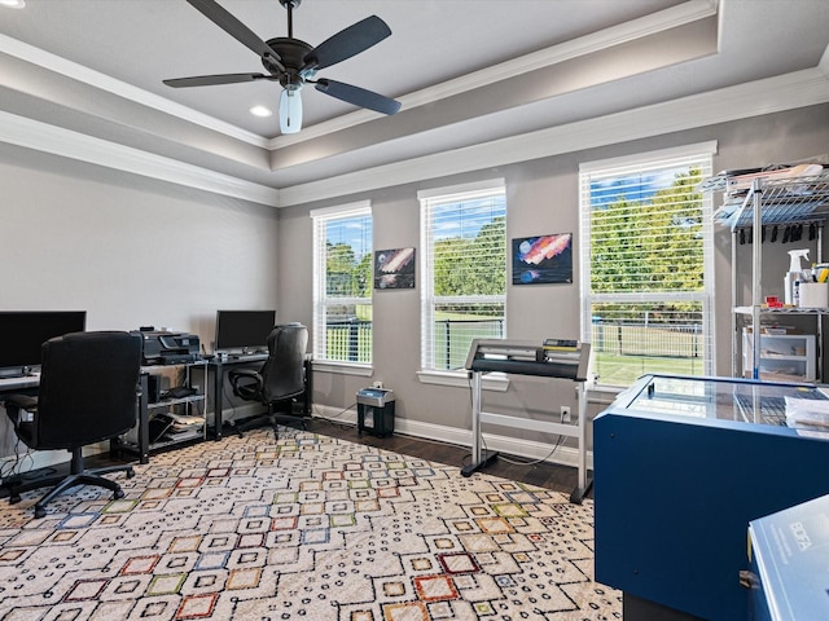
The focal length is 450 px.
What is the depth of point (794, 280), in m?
2.377
